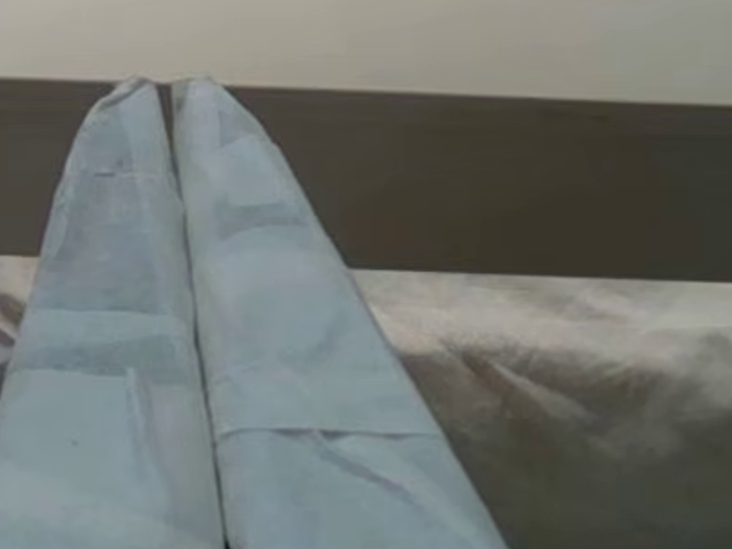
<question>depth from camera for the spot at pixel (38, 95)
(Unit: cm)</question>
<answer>41.0 cm.</answer>
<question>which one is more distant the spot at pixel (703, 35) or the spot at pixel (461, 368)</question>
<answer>The spot at pixel (461, 368).</answer>
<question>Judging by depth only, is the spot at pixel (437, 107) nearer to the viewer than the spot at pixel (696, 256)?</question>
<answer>Yes.</answer>
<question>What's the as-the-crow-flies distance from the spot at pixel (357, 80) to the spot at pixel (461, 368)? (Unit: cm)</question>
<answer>37.9 cm.</answer>
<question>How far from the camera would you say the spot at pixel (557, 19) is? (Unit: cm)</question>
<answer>47.9 cm.</answer>
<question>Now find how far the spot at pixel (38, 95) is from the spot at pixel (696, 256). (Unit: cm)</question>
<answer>27.5 cm.</answer>
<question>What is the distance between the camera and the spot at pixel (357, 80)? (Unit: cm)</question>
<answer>43.3 cm.</answer>
